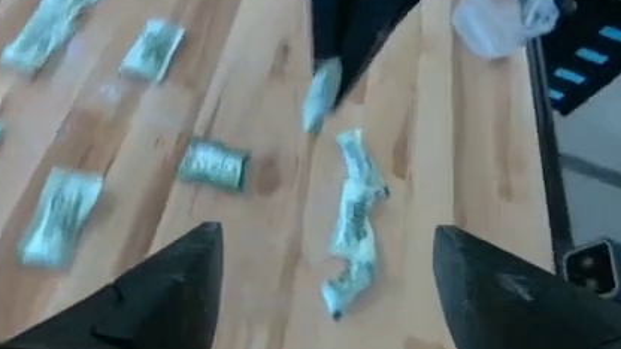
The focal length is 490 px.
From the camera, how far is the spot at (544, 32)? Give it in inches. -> I'd say 19.3 in.
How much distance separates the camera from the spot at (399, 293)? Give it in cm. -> Approximately 35.1 cm.
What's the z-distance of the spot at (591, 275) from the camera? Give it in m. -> The camera is 0.370 m from the spot at (591, 275).
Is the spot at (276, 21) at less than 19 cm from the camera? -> No
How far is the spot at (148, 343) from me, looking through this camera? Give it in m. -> The camera is 0.068 m from the spot at (148, 343).
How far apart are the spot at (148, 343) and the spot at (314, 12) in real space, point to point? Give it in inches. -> It's about 5.8 in.
